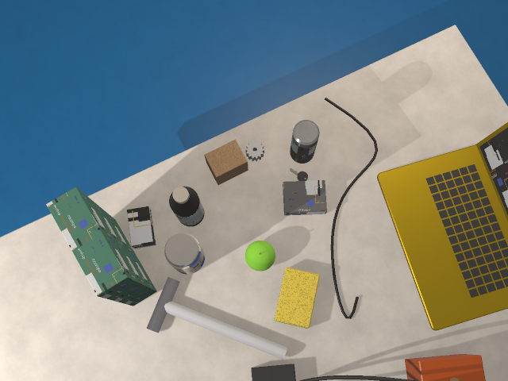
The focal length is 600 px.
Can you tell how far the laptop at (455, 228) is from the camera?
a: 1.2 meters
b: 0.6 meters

a

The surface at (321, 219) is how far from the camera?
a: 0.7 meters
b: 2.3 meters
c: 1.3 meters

c

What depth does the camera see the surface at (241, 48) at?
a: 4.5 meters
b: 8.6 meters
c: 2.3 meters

c

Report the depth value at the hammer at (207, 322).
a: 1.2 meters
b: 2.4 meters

a

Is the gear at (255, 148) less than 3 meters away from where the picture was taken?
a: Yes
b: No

a

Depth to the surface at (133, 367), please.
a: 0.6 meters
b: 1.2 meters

b

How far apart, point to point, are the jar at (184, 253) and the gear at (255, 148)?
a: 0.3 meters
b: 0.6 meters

a

